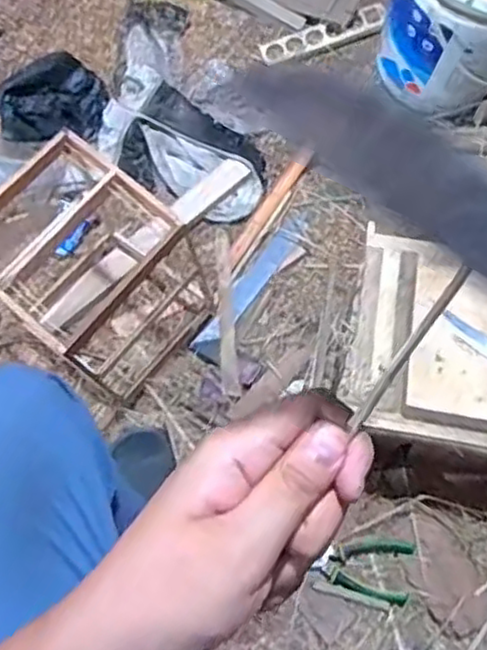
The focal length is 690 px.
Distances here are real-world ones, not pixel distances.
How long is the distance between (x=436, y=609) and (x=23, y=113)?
991mm

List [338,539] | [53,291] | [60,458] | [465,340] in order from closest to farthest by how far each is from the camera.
1. [60,458]
2. [465,340]
3. [338,539]
4. [53,291]

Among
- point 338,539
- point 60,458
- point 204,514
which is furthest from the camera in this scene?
point 338,539

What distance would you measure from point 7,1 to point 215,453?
4.096ft

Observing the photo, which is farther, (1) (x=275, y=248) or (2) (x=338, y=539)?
(1) (x=275, y=248)

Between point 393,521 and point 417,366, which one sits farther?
point 393,521

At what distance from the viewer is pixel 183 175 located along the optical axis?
121.8 centimetres

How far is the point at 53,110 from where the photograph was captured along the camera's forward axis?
117.4 cm

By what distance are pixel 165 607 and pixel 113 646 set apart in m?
0.025

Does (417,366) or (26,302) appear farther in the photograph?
(26,302)

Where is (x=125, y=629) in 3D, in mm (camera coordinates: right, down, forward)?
(-44, 113, 271)

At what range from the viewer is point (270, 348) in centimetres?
112.9

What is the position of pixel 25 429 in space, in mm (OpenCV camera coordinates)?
(-187, 88, 606)

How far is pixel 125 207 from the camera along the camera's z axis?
3.919 ft

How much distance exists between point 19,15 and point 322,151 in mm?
1281

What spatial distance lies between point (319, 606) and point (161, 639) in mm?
739

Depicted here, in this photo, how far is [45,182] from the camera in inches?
46.91

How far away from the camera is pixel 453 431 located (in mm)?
811

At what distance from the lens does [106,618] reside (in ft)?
0.898

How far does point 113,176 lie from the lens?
848 millimetres

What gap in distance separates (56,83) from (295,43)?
0.489 meters

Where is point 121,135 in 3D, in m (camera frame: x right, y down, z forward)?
(-0.218, -0.340, 1.201)

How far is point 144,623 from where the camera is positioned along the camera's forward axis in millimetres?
269
